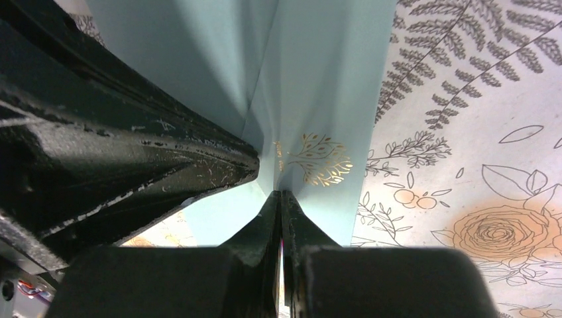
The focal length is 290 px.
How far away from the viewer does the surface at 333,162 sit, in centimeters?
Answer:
12.8cm
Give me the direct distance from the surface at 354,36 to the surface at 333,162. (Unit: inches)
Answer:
2.1in
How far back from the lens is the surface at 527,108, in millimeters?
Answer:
93mm
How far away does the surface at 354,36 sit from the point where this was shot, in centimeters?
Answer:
9.2cm
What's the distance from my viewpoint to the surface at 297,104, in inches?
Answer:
4.4in
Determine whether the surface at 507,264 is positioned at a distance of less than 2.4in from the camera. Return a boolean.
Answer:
false
